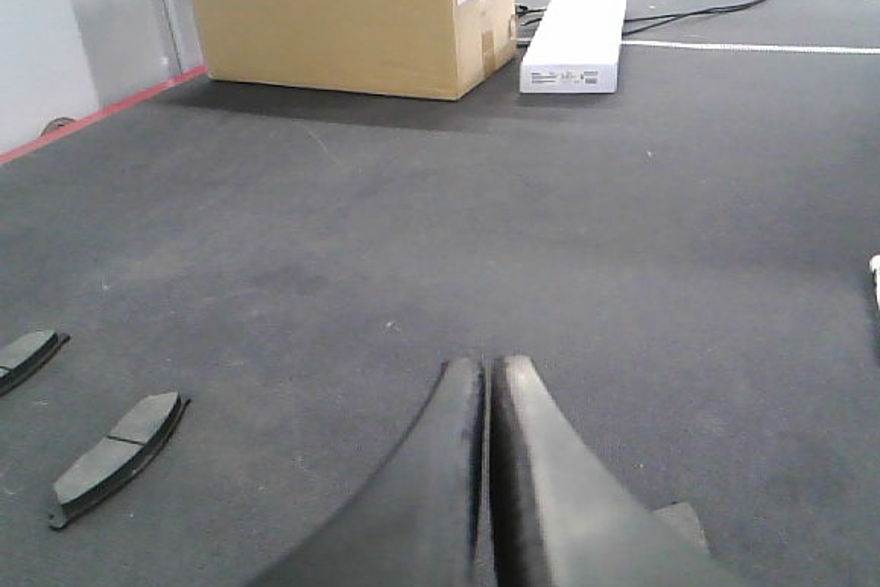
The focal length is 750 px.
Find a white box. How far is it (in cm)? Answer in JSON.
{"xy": [575, 44], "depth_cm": 114.9}
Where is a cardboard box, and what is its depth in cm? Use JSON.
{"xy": [386, 6], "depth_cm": 106.1}
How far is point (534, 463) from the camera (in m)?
0.085
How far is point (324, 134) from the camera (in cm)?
101.0
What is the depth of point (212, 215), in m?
0.812
